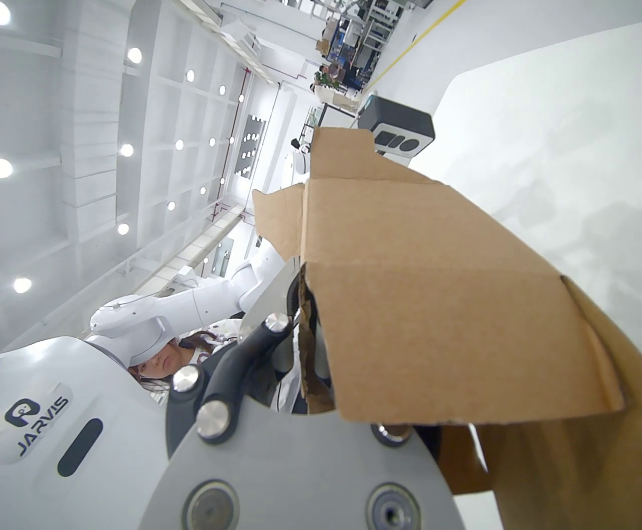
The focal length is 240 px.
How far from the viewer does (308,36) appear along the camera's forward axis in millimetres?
4269

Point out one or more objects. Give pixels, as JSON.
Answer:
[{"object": "carton", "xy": [425, 300]}]

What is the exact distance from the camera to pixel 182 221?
598.8cm

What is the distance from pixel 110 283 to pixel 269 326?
5.914 metres

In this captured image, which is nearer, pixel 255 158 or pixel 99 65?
pixel 99 65

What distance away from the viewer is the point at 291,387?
84.0cm

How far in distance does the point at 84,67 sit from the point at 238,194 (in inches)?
151.43

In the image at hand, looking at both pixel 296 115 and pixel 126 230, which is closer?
pixel 126 230

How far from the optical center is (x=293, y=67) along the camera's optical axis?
5349 millimetres

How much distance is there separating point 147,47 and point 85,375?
5.446 m

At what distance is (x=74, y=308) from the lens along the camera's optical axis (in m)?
3.771

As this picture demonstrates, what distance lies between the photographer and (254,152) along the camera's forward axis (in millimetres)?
6218

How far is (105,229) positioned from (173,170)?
1839 millimetres

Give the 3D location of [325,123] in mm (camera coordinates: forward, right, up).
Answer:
(1478, 48, 811)

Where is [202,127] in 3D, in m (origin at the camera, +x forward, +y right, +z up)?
(5.351, -2.631, 2.881)

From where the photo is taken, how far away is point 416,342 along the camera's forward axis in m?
0.064

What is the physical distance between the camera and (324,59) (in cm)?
438.4

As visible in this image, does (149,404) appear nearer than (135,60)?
Yes
